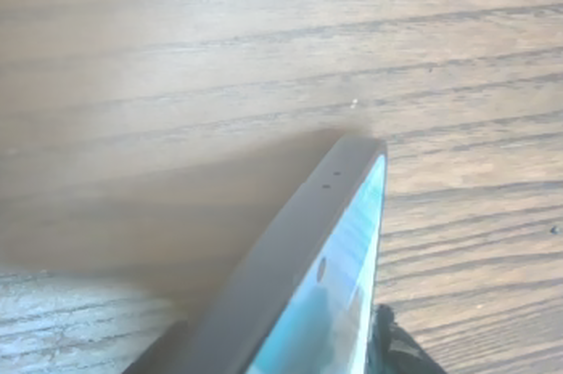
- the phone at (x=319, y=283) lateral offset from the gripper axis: right: 4 mm
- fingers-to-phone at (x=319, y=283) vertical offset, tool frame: up: 25 mm
